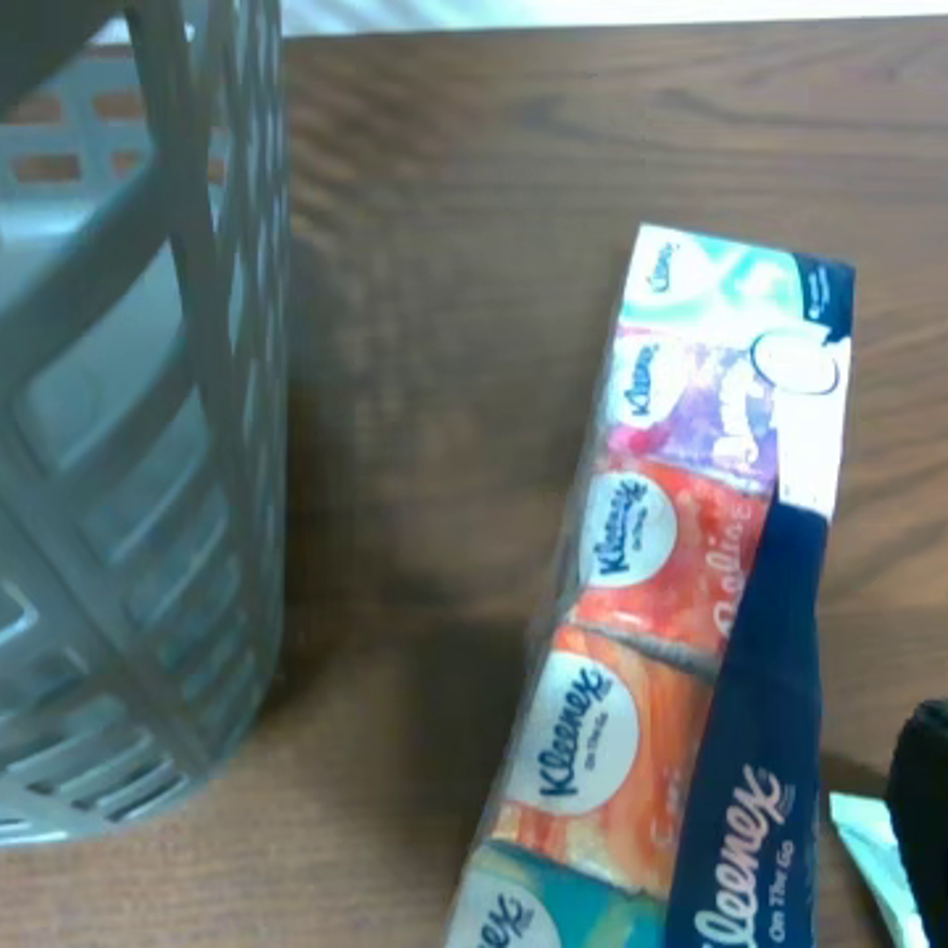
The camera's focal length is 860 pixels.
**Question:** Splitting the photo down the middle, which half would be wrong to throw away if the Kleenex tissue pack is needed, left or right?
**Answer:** right

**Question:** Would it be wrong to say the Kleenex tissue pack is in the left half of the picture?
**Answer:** yes

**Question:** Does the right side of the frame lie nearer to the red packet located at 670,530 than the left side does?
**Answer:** yes

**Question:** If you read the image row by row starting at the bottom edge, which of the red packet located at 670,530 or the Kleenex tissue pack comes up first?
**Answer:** the Kleenex tissue pack

